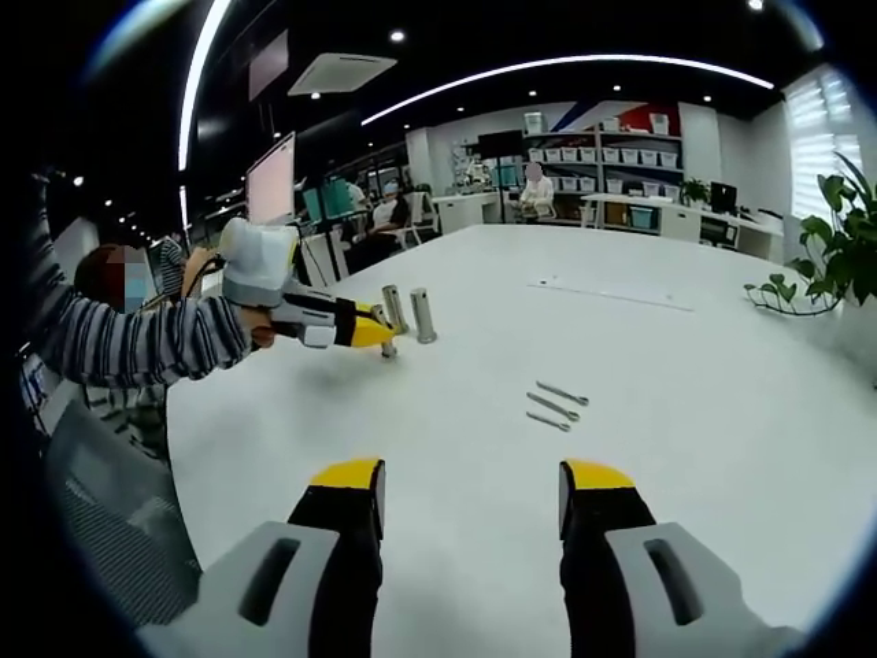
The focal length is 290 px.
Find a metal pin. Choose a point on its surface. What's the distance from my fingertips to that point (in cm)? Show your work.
Where the fingertips would meet: at (464, 467), depth ~ 12.5 cm
Metal pin: at (428, 335), depth ~ 35.1 cm
Forward = object depth - fingertip depth = 35.1 - 12.5 = 22.6 cm
Right of the fingertips ~ -3.8 cm
Down from the fingertips ~ -6.2 cm
Total distance = sqrt(forward**2 + right**2 + down**2) = sqrt(22.6**2 + (-3.8)**2 + (-6.2)**2) = 23.7 cm
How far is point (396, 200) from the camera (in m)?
2.435
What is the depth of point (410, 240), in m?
2.589
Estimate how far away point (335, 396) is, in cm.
28.0
